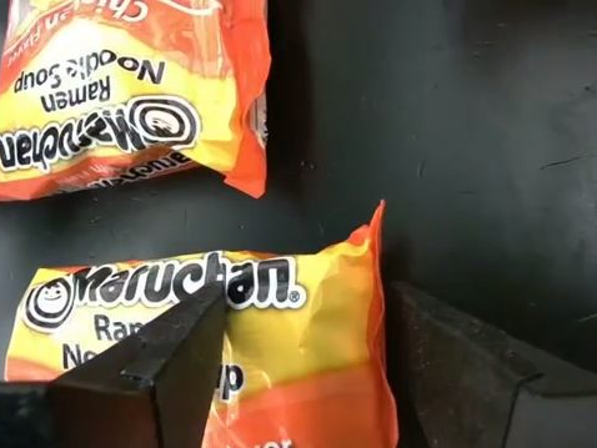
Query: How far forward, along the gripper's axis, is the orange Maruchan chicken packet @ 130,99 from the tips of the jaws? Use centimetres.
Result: 4.0
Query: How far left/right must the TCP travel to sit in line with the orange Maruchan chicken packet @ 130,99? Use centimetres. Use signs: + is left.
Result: +5.6
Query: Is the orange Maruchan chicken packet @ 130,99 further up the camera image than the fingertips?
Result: yes
